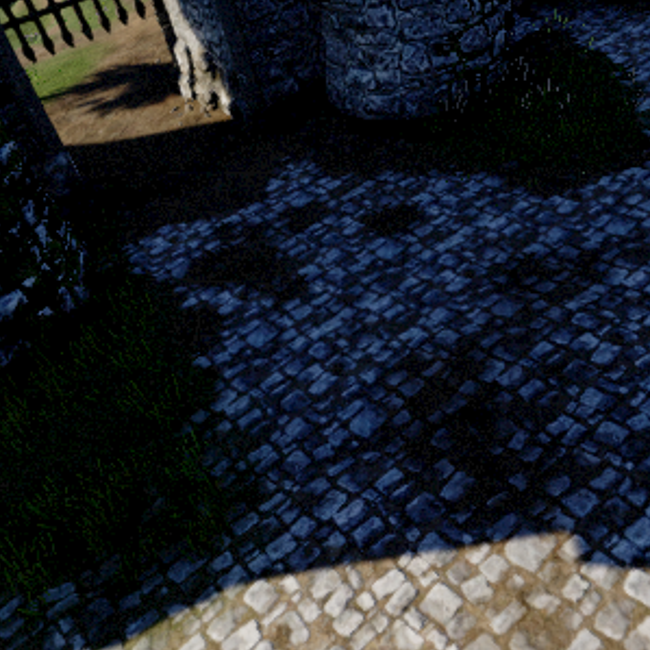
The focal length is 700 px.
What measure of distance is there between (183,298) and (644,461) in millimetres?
8068

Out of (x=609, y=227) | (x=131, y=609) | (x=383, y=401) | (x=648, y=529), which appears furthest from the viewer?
(x=609, y=227)

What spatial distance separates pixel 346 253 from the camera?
12.5m

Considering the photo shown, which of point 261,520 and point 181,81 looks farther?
point 181,81

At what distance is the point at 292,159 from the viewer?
15.7m

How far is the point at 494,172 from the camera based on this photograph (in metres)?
13.3

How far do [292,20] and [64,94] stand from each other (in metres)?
9.69

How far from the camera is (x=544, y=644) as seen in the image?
21.6 feet

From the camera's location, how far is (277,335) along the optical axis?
11.3 meters

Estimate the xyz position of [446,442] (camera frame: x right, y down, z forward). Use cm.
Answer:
(154, 142, 867)

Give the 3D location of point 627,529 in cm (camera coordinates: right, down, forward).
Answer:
(315, 208, 715)

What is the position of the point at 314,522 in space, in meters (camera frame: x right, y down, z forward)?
(-0.09, 2.25, 8.30)

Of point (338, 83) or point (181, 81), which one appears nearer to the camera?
point (338, 83)

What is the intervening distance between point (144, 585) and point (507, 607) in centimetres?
416

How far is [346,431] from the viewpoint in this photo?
9.39m

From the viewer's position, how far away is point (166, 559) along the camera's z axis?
28.7 feet

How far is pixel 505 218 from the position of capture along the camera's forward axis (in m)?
12.2

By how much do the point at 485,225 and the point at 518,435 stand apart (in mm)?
4893

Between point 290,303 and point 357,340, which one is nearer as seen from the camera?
point 357,340

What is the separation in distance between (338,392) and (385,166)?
6.29 m

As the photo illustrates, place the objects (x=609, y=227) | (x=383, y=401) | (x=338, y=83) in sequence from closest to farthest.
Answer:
(x=383, y=401) → (x=609, y=227) → (x=338, y=83)

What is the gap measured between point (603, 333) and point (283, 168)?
860 centimetres

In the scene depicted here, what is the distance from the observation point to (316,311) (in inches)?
452
